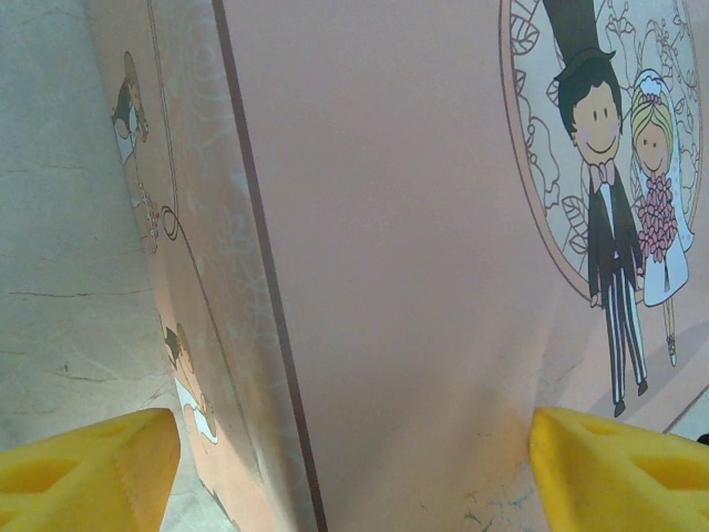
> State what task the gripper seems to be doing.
reaching to grasp a pink box
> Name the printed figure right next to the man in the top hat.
the bride with the pink bouquet
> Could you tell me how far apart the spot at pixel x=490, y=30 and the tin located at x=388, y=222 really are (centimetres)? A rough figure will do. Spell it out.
five centimetres
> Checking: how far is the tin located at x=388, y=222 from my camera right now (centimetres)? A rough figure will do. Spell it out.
seven centimetres
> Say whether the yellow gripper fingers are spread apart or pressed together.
The yellow gripper fingers are spread apart.
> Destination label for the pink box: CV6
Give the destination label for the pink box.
The pink box's destination label is CV6.
